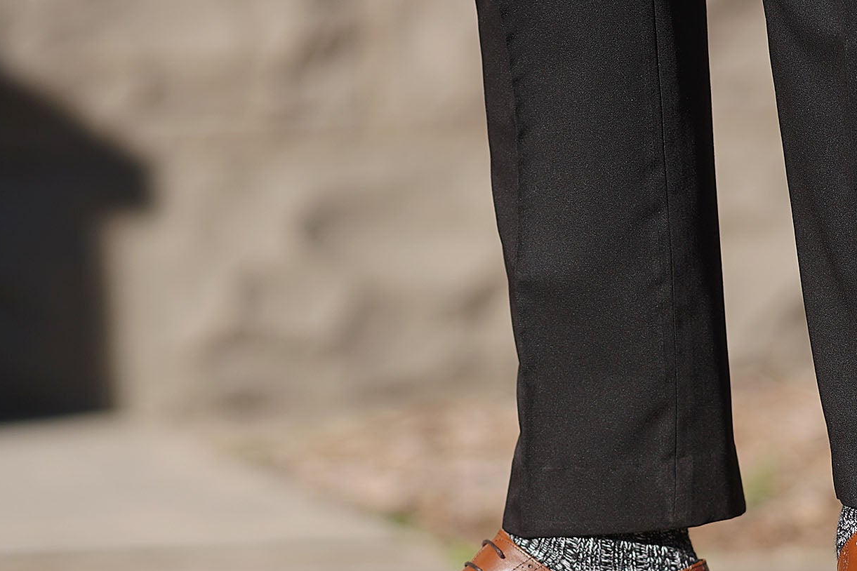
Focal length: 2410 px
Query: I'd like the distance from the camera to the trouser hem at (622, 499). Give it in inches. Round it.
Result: Around 53 inches.
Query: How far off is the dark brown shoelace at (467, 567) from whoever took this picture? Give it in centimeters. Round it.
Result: Around 138 centimeters.
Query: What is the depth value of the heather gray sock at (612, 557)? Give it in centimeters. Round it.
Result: Around 137 centimeters.
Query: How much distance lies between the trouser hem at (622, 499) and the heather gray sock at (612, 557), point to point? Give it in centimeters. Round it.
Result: Around 5 centimeters.
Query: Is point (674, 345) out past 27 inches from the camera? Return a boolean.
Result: True
